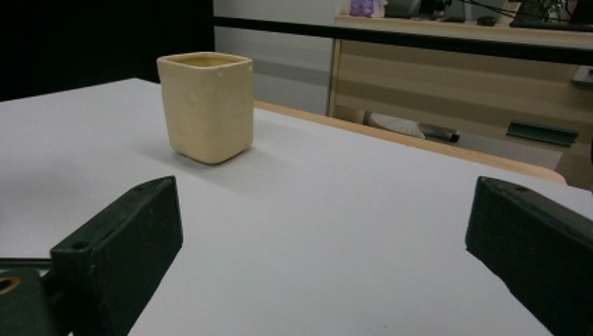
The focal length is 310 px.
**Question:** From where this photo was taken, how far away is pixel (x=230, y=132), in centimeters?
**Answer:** The camera is 33.6 cm from pixel (x=230, y=132).

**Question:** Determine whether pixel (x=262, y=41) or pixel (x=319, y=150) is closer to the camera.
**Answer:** That's pixel (x=319, y=150).

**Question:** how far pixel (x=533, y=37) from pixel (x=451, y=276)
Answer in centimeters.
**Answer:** Looks like 123.8 cm.

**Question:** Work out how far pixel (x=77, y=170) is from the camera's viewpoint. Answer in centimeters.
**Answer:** Its depth is about 32.3 cm.

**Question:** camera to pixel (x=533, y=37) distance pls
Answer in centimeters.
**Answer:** Its depth is about 106.3 cm.

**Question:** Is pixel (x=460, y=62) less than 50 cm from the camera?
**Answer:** No.

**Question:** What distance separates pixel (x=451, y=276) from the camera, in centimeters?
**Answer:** Pixel (x=451, y=276) sits about 21.8 cm away.

